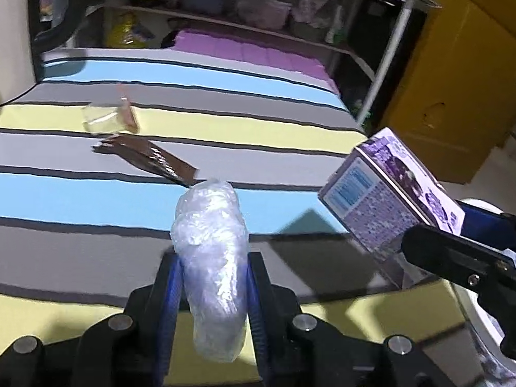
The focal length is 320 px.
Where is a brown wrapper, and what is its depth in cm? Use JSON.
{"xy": [147, 156], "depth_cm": 24.2}
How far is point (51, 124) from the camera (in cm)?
26.8
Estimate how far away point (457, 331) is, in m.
0.178
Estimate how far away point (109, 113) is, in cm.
29.7
